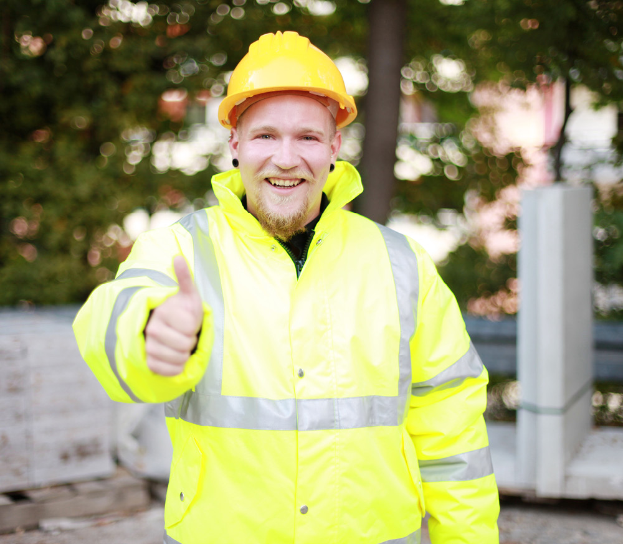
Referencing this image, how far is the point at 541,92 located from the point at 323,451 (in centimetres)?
567

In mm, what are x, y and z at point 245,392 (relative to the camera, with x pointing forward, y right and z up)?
(1823, -194, -353)

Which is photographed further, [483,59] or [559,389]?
[483,59]

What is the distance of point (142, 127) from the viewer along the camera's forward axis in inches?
273

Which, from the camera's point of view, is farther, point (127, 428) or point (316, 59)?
point (127, 428)

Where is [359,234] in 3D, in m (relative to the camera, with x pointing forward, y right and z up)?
(2.15, 0.16, 0.13)

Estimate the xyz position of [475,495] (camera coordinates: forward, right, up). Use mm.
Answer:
(2041, 538, -735)

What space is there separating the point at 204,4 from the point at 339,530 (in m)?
6.08

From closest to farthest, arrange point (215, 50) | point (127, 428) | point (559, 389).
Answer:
point (559, 389) → point (127, 428) → point (215, 50)

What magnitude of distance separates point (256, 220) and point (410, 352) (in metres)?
0.66

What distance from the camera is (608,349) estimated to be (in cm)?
511

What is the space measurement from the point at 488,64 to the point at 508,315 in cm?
275

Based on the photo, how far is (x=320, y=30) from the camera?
278 inches

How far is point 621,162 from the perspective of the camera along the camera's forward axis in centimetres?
603

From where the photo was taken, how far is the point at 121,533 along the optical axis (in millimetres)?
3918

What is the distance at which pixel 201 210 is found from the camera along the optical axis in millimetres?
2143

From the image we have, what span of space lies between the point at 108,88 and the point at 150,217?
1.46 m

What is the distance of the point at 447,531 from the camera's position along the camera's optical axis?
2018 millimetres

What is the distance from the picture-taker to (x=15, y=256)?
6461mm

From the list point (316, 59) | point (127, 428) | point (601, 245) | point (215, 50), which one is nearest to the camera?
point (316, 59)

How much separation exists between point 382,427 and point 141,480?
9.38 ft

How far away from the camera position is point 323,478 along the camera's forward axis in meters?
1.80
